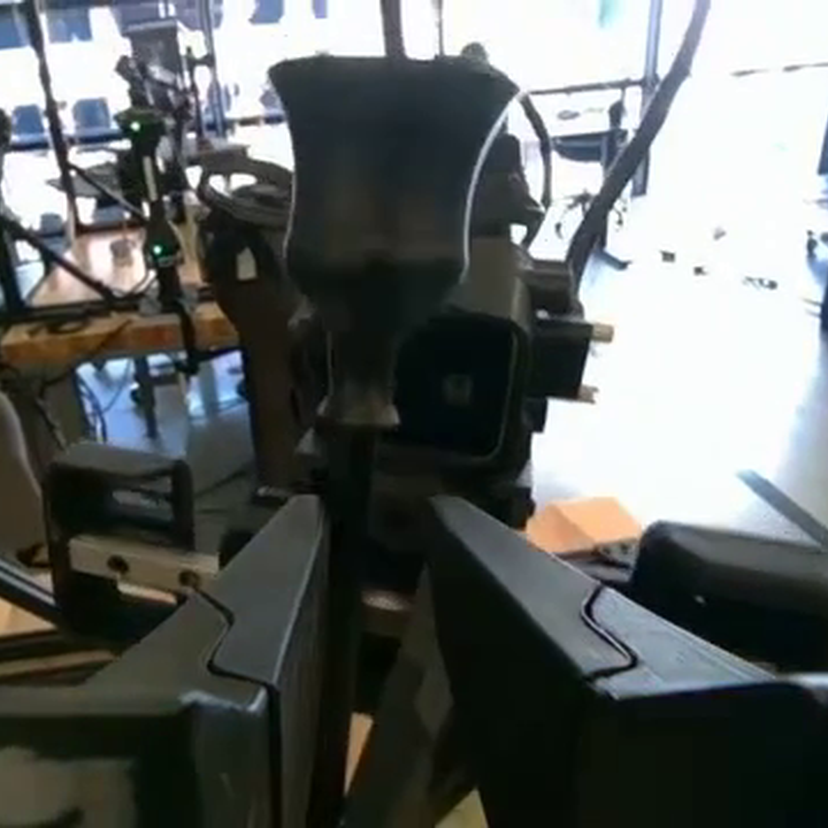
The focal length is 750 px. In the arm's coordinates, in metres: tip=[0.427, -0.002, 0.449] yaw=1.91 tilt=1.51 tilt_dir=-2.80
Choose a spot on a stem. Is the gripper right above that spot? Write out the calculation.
Stem: pixel (353, 518)
Spot straight below the gripper: (414, 753)
Error right in the image ≈ -0.005 m
Error up in the image ≈ 0.001 m
Image right, in the arm's axes = (cos(yaw), sin(yaw)) = (cos(1.91), sin(1.91)) = (-0.333, 0.943)
Image up, in the arm's axes = (-sin(yaw), cos(yaw)) = (-0.943, -0.333)
Move = error right * image right + error up * image up = -0.005 * (-0.333, 0.943) + 0.001 * (-0.943, -0.333) = (0.001, -0.005) m
Target = tip + move = (0.427, -0.002) + (0.001, -0.005) = (0.428, -0.007) m
Length of the move = sqrt(0.001^2 + (-0.005)^2) = 0.005 m
Lined up (within 0.02 m)? 0.005 < 0.02, so yes
